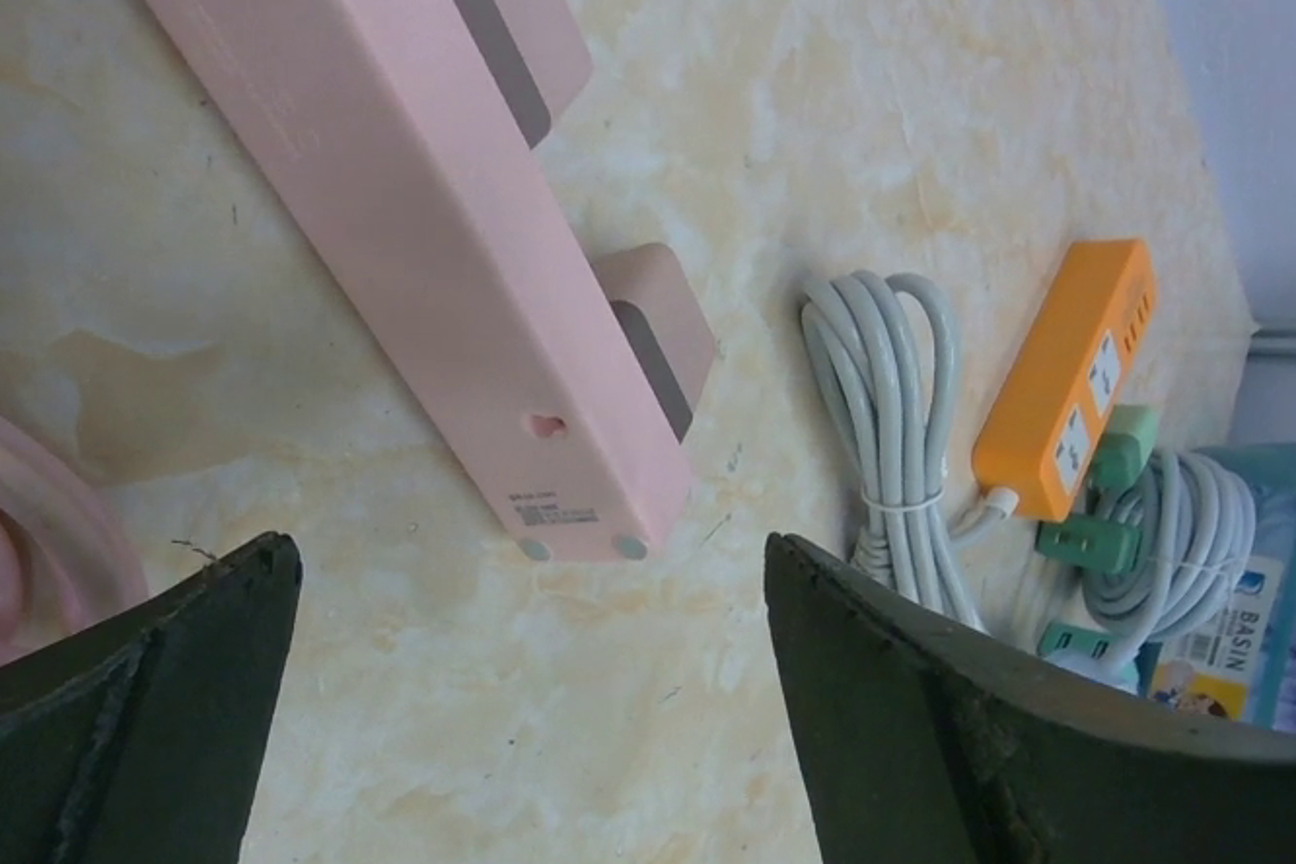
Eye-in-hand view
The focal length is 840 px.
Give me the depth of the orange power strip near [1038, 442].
Around 384 millimeters.
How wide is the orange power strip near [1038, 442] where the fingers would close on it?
Around 55 millimeters.
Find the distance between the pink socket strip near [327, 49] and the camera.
Around 143 millimeters.
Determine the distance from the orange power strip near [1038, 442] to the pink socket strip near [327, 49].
Around 367 millimeters.
